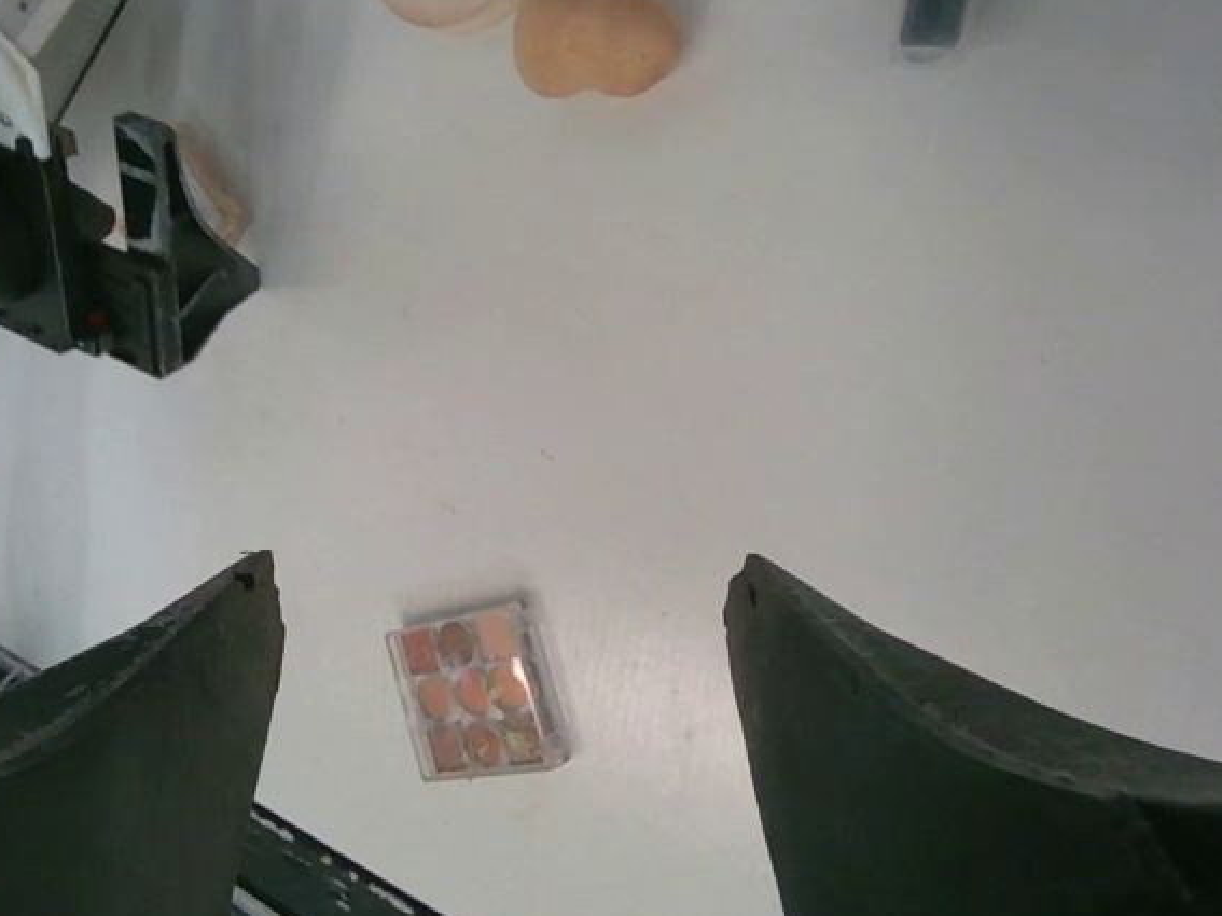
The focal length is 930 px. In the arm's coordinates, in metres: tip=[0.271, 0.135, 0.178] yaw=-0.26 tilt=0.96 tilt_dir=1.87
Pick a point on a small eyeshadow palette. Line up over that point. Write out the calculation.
Small eyeshadow palette: at (483, 716)
Spot straight below the gripper: (843, 462)
Offset right in the image: about -0.136 m
Offset up in the image: about -0.113 m
Image right, in the arm's axes = (cos(yaw), sin(yaw)) = (cos(-0.26), sin(-0.26)) = (0.966, -0.257)
Image up, in the arm's axes = (-sin(yaw), cos(yaw)) = (0.257, 0.966)
Move = offset right * image right + offset up * image up = -0.136 * (0.966, -0.257) + (-0.113) * (0.257, 0.966) = (-0.160, -0.074) m
Goal = tip + move = (0.271, 0.135) + (-0.160, -0.074) = (0.111, 0.061) m
Length of the move = sqrt((-0.160)^2 + (-0.074)^2) = 0.176 m
Lined up before moving (within 0.02 m)? 0.176 >= 0.02, so no
